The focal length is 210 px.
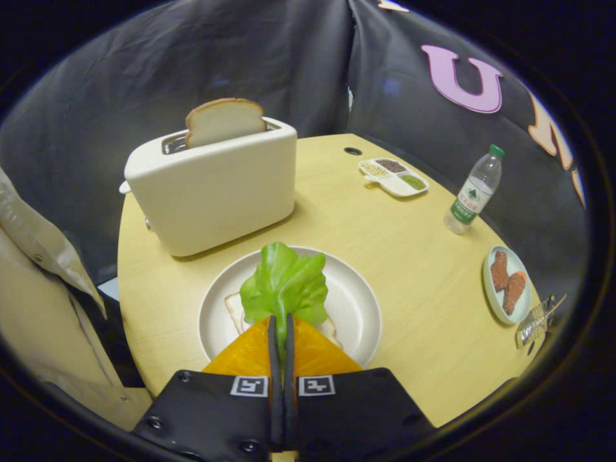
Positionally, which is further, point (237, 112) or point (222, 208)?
point (222, 208)

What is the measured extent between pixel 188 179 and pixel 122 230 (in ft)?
0.916

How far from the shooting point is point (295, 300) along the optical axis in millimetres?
142

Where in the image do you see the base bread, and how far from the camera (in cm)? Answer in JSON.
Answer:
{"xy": [235, 308], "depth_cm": 20.0}

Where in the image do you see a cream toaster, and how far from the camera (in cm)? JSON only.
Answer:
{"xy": [215, 192], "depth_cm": 22.1}

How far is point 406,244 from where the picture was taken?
33.8 cm

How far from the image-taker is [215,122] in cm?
17.6

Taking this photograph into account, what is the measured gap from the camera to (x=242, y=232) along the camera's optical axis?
0.986 feet

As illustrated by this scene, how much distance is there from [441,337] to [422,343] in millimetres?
37

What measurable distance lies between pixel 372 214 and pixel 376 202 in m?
0.046

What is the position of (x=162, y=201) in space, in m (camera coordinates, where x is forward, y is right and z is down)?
(0.187, -0.156, -0.039)

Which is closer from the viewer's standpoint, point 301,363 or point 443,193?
point 301,363

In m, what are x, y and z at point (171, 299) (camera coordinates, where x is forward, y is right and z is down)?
(0.230, -0.185, 0.107)

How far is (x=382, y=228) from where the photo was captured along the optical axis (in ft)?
1.184

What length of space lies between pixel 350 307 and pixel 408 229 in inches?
8.51

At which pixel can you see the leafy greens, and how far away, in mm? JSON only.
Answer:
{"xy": [284, 285], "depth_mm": 141}

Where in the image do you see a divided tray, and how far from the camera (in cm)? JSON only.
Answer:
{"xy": [393, 176], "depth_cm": 46.5}

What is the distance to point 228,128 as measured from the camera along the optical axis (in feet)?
0.626

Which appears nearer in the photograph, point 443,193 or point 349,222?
point 349,222

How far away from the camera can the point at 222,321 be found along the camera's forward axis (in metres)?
0.202

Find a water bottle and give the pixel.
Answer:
(473, 191)

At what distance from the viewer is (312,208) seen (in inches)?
15.14

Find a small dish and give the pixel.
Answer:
(505, 285)
